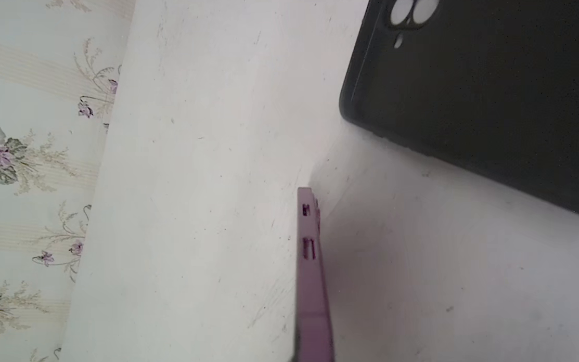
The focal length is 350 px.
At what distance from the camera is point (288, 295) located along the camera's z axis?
0.22 meters

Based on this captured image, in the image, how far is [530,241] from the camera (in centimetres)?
12.9

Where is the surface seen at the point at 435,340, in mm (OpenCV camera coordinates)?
(66, 68, 149)

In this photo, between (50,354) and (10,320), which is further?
(50,354)

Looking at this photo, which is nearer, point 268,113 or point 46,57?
point 268,113

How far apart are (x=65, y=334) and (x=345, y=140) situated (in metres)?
0.57

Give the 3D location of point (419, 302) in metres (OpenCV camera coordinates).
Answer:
(0.061, 0.054, 0.157)

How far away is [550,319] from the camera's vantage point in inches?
4.76

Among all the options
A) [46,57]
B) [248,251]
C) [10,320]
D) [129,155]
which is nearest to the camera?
[248,251]

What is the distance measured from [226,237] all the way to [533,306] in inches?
8.18

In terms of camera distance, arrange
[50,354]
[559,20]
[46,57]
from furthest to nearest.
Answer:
[50,354]
[46,57]
[559,20]

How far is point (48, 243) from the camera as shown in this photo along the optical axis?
54.3 cm

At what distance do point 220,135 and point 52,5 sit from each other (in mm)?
340

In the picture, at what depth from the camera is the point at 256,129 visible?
0.871 ft

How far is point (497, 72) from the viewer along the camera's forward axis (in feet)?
0.42

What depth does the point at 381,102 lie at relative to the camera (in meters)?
0.18

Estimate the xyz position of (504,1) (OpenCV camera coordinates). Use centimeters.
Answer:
(7.7, -5.9, 12.5)

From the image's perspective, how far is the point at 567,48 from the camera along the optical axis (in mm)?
102

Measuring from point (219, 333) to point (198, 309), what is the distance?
35mm

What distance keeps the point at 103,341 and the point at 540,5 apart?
1.671 ft

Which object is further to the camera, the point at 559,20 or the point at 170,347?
the point at 170,347

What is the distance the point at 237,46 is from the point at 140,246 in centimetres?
22.6

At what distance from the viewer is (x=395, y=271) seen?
0.552ft
